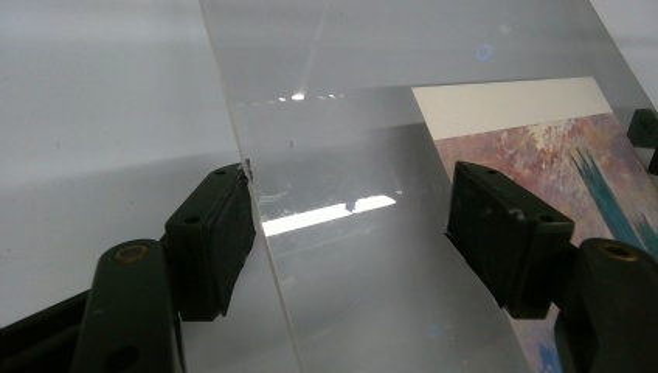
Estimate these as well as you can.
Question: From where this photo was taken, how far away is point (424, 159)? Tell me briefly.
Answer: It's roughly 0.153 m from the lens.

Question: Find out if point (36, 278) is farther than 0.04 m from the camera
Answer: Yes.

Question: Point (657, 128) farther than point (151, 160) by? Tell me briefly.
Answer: Around 0.093 m, I think.

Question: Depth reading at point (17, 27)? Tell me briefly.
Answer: It's 0.096 m away.

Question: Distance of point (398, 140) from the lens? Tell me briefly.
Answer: Looks like 0.149 m.

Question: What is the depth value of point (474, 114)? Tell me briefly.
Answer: Looks like 0.132 m.

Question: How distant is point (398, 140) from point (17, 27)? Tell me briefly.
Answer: About 0.134 m.

